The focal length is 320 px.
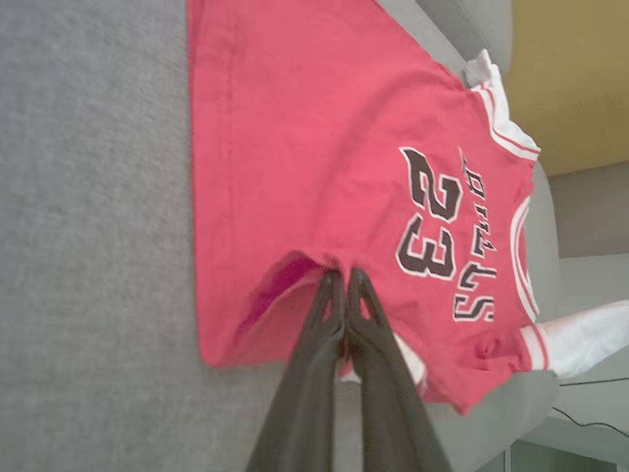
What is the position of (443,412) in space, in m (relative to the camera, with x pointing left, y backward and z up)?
(-0.108, -0.252, -0.148)

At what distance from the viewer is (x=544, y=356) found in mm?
246

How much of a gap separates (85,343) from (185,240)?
0.049 metres

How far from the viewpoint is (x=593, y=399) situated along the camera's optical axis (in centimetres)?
77.8

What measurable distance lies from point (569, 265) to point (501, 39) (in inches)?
28.89

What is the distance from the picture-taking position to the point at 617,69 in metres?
0.523

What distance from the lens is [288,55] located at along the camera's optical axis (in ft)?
0.595

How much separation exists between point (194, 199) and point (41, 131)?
5.2 cm

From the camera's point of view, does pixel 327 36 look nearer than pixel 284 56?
No

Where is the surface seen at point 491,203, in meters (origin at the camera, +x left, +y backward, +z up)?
(-0.189, -0.328, 0.035)

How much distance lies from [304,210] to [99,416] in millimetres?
120

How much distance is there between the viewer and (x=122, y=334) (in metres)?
0.119

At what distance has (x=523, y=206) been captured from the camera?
379mm

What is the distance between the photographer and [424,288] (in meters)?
0.234

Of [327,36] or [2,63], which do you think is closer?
[2,63]

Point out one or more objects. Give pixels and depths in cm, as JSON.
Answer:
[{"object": "yellow cushion", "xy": [614, 72], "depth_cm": 52.5}]

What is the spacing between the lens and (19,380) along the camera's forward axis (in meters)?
0.101

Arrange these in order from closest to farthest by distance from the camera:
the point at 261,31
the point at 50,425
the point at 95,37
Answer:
the point at 50,425
the point at 95,37
the point at 261,31
